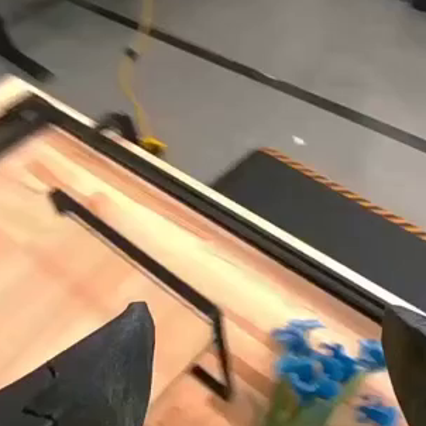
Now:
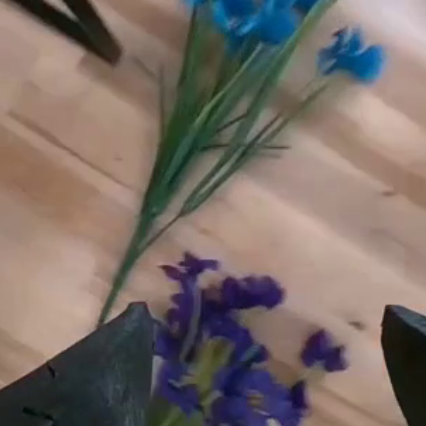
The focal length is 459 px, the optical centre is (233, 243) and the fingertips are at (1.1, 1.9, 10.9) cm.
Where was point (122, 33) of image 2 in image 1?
[238, 386]
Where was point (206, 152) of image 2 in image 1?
out of view
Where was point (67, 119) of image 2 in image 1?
out of view
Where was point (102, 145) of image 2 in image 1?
out of view
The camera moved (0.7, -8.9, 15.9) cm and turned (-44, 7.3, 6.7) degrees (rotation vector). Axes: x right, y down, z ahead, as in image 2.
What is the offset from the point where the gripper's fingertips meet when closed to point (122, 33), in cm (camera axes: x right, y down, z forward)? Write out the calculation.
Match in image 1: (238, 386)
Lens distortion: small
Corrected for the turn = (238, 386) rotated by (44, -7.3, -6.7) degrees = (170, 14)
Parallax in x = 170 − 122 = 48 px
Pixels from centre = 170 − 233 = -63 px
Depth = (focal length × move right − pixels from centre × move ahead) / parallax = (459 × 0.7 − (-63) × 15.9) / 48 = (321.3 − (-1001.7)) / 48 = 1323 / 48 = 27.6 cm
Right of the camera = (x − centre x) × depth / focal length = (122 − 233) × 27.6 / 459 = -6.7 cm
Down from the camera = (y − centre y) × depth / focal length = (33 − 243) × 27.6 / 459 = -12.6 cm
From the fingertips = (right, down, depth) − fingertips = (-6.7, -12.6, 27.6) − (1.1, 1.9, 10.9) = (-7.8, -14.5, 16.7) cm
Between the fingers? no
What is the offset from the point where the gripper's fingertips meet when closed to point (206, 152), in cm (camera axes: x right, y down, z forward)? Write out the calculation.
Match in image 1: out of view, so can't triangulate
Estimated depth ≈ 29.3 cm
Right of the camera = (x − centre x) × depth / focal length = (206 − 233) × 29.3 / 459 = -1.7 cm
Down from the camera = (y − centre y) × depth / focal length = (152 − 243) × 29.3 / 459 = -5.8 cm
From the fingertips = (right, down, depth) − fingertips = (-1.7, -5.8, 29.3) − (1.1, 1.9, 10.9) = (-2.8, -7.7, 18.4) cm
Between the fingers? no
